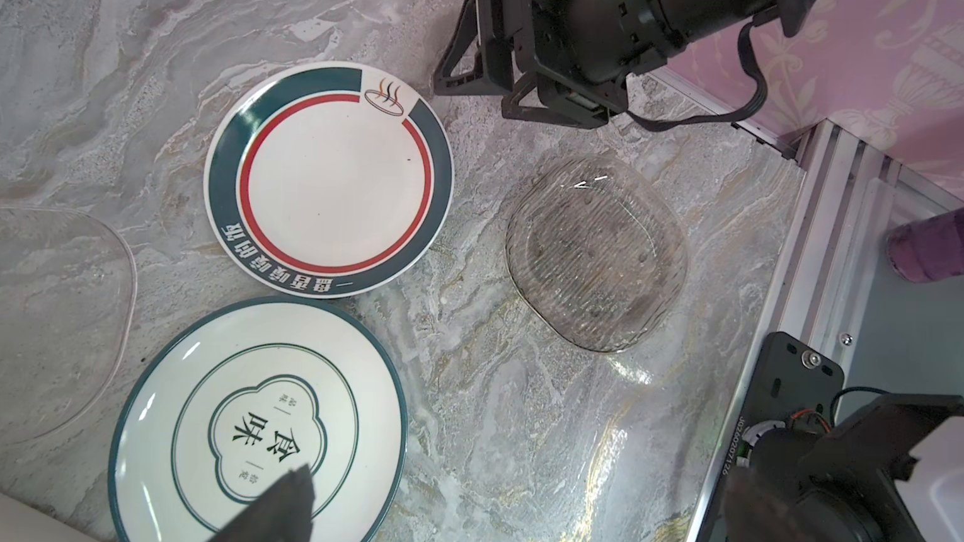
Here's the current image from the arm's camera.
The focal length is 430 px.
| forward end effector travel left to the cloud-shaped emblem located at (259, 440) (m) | 0.146 |
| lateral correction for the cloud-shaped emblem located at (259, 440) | left |
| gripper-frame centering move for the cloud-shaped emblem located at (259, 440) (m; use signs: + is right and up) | (-0.175, -0.153) |
